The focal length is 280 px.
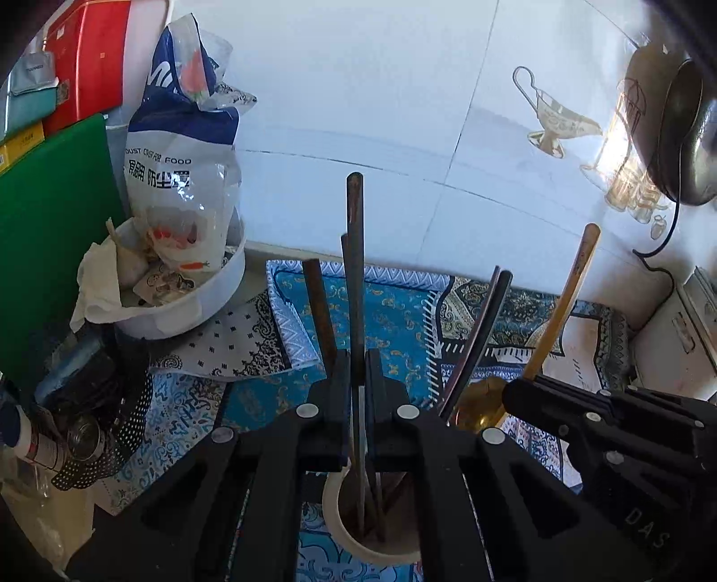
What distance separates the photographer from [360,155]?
0.845 feet

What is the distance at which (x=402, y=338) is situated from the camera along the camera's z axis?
33.2 cm

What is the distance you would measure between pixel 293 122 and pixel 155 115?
14.2 centimetres

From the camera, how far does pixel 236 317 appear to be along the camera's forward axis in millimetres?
296

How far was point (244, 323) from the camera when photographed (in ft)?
0.961

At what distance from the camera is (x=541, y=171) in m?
0.235

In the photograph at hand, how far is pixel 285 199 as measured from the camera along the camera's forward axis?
299 millimetres

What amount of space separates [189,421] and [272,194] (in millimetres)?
263

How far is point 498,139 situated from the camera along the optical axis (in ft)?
0.731

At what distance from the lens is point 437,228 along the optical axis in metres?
0.307

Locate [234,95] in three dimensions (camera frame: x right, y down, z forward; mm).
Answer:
(-94, -146, 154)

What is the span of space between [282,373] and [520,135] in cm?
35.3

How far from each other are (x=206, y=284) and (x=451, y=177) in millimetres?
258

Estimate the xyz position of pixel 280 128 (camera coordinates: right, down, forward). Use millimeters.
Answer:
(-81, -165, 241)

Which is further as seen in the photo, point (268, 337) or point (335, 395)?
point (268, 337)

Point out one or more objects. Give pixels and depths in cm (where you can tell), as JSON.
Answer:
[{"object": "cream cup", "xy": [359, 544]}, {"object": "dark chopstick", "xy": [355, 251], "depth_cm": 10.8}]

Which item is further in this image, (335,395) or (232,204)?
(232,204)
